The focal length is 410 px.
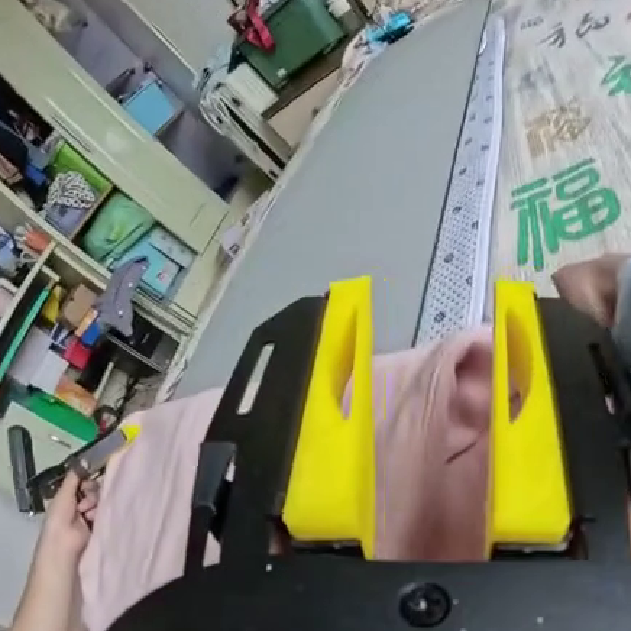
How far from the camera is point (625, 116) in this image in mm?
274

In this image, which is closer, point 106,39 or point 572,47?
point 572,47

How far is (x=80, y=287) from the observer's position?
2.18m

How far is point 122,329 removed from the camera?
1.76m

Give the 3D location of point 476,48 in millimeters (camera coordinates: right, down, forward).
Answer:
(275, -506, 630)

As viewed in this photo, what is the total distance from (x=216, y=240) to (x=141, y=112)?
1.01 metres

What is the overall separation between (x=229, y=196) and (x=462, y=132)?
8.841 feet

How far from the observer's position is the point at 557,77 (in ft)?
1.28

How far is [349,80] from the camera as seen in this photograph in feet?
3.98

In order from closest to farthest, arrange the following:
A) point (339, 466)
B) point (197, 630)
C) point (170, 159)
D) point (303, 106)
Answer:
point (197, 630) → point (339, 466) → point (303, 106) → point (170, 159)

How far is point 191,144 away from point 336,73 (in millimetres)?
1615

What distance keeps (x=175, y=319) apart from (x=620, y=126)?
7.605 ft

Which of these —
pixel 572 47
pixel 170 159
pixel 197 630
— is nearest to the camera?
pixel 197 630

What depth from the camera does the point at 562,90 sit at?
0.37m

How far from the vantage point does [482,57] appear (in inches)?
22.99

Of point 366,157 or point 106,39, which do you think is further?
point 106,39

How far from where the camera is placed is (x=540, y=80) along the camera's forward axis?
416mm

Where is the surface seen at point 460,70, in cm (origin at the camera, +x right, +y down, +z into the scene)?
(23.3, -43.3, 61.0)

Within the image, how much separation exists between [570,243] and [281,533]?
288 millimetres

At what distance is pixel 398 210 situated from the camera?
468 mm

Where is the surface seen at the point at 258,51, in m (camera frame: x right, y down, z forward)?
(-0.362, -1.315, 1.868)

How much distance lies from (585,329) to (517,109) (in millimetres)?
452
